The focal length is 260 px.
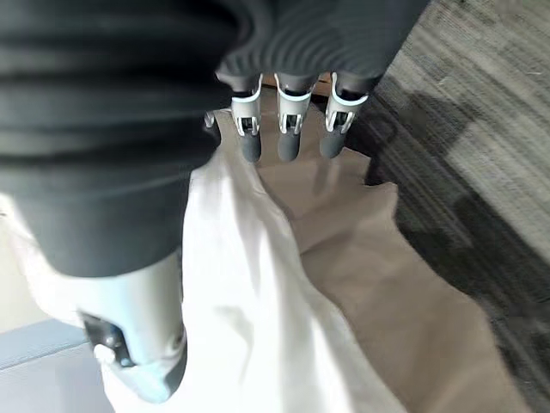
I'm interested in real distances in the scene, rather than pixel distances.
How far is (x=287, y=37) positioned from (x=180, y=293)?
0.077 metres

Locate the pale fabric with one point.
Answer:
[257, 327]

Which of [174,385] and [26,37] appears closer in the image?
[26,37]

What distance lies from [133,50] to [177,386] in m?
0.089

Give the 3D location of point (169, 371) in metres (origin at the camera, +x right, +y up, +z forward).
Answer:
(-0.030, -0.047, 0.078)

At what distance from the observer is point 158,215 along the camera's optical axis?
0.064 metres

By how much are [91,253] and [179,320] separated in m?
0.033

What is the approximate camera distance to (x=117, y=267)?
0.066m

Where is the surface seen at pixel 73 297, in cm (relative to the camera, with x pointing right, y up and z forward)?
(-5.1, -2.1, 6.7)

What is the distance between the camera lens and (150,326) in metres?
0.074

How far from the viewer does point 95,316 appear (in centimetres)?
6.9

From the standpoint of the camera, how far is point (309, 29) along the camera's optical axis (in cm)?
6.1

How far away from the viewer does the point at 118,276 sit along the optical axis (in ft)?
0.219

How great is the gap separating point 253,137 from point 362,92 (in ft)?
0.226

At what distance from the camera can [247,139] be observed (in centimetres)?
16.4

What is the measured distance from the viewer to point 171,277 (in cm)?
7.5

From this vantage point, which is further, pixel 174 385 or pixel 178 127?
pixel 174 385
